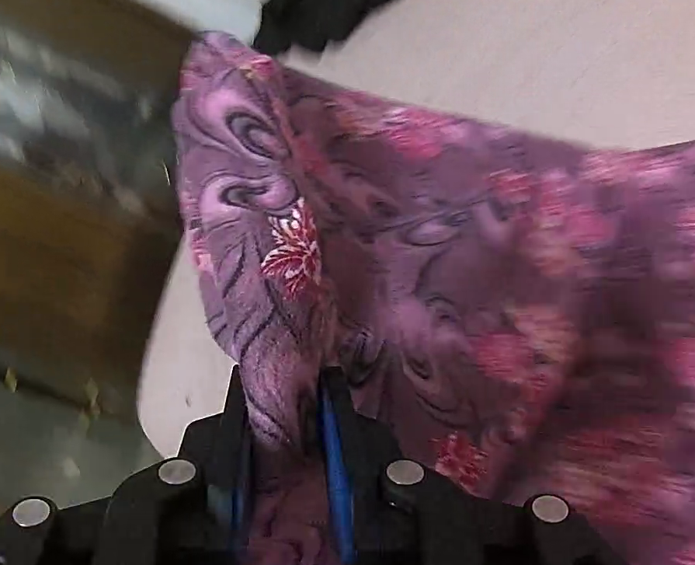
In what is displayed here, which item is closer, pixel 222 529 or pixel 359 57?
pixel 222 529

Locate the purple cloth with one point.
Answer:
[602, 277]

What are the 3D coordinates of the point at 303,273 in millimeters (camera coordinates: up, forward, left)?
(2, 117, 11)

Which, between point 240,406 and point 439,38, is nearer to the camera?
point 240,406

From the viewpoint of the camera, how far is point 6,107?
894 mm

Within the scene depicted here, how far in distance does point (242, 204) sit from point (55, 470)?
1.347 metres

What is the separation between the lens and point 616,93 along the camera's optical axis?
28.5cm

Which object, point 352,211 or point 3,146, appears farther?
point 3,146

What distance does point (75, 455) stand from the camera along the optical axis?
1.106 meters

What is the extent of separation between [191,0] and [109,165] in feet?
1.700

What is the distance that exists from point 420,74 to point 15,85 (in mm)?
1021

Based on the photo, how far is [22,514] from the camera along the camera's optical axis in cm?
5.8

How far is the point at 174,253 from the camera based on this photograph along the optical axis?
1210mm

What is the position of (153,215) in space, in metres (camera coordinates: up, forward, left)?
(0.172, 1.162, 0.503)

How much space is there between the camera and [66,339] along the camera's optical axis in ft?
3.501

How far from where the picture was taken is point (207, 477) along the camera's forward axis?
0.080 m

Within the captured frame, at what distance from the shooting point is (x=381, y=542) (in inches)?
2.77

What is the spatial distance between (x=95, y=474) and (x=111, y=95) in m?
1.052
